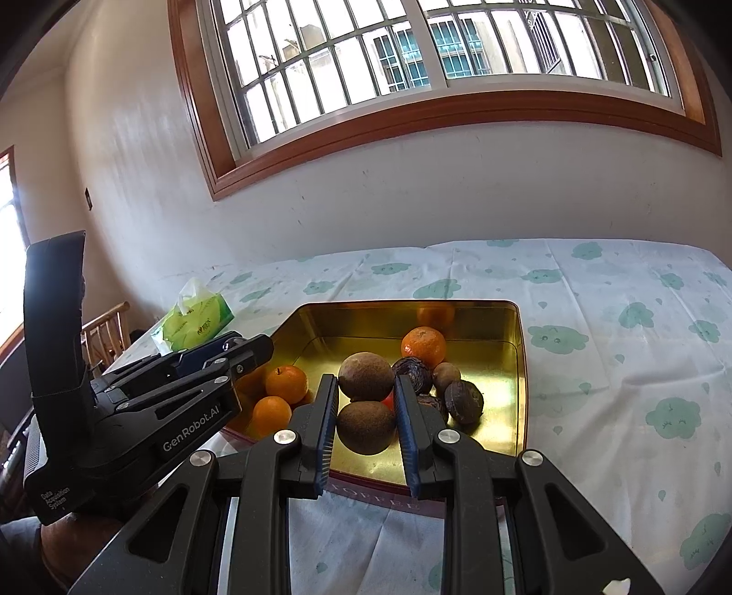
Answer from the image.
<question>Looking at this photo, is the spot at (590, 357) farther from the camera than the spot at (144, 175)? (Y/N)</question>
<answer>N</answer>
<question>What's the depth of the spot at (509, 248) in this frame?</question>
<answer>0.421m</answer>
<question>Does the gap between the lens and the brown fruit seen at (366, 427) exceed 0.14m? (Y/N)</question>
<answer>N</answer>
